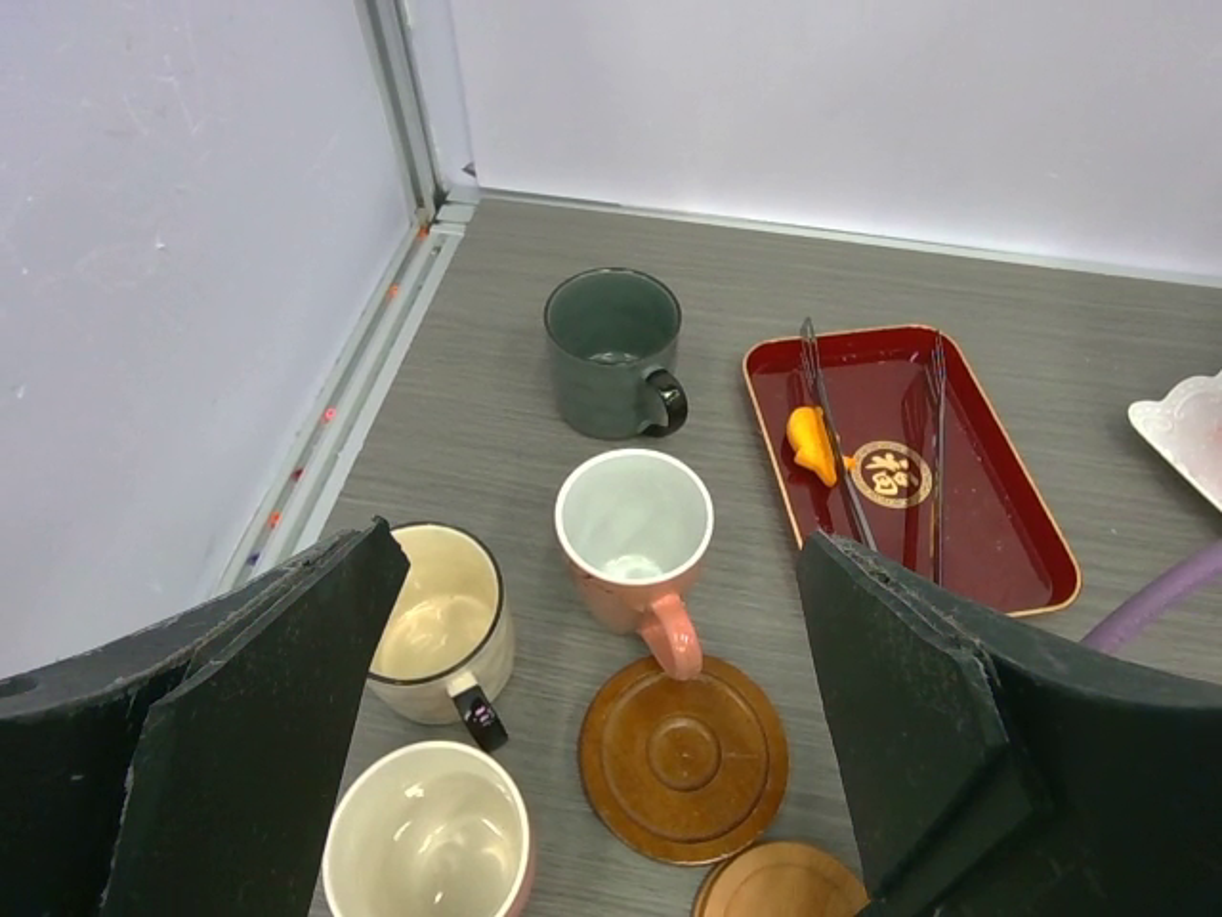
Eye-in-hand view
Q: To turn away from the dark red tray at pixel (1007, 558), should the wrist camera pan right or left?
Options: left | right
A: left
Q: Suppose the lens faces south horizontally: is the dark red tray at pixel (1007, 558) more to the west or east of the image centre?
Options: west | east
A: west
